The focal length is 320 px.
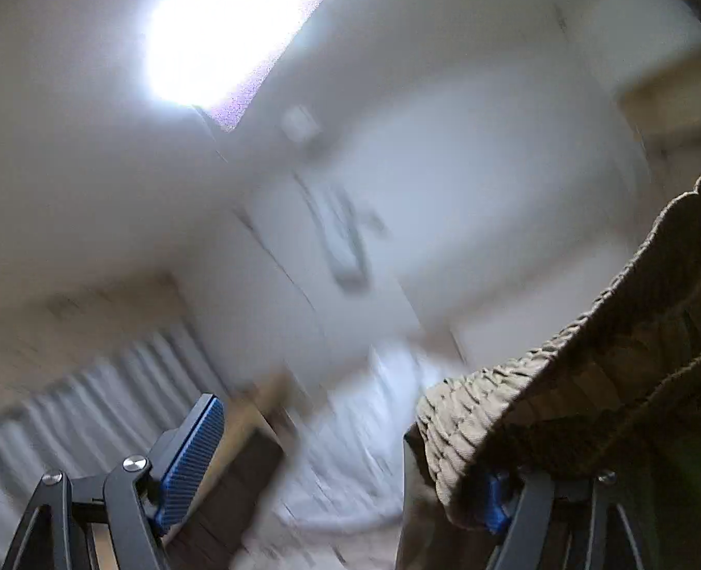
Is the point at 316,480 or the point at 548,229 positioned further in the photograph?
the point at 548,229

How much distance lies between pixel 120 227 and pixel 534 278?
132.5 centimetres

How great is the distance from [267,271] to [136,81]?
944mm

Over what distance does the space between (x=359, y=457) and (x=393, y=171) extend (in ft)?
3.09

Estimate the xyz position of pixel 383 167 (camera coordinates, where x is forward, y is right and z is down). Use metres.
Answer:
(1.101, 0.124, -0.430)

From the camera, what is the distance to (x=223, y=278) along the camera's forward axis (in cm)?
126.8

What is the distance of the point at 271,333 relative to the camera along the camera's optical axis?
1277 mm

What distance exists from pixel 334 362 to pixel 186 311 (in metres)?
0.62

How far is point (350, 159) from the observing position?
1110 millimetres

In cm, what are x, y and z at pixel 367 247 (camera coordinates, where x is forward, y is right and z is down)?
(116.0, 6.2, -13.7)

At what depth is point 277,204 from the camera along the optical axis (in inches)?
45.84

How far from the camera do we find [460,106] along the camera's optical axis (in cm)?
101.9

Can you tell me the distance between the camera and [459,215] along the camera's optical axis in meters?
1.09

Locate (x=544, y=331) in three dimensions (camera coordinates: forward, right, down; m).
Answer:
(0.802, 0.575, 0.122)

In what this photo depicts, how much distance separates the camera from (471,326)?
3.548 feet

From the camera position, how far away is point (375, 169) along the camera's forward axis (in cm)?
110.6

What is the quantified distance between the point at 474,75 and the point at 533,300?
2.878ft

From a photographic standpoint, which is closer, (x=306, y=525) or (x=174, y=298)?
(x=306, y=525)

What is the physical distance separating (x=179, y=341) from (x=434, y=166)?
43.69 inches

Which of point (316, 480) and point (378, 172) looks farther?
point (378, 172)

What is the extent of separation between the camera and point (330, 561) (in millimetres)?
538
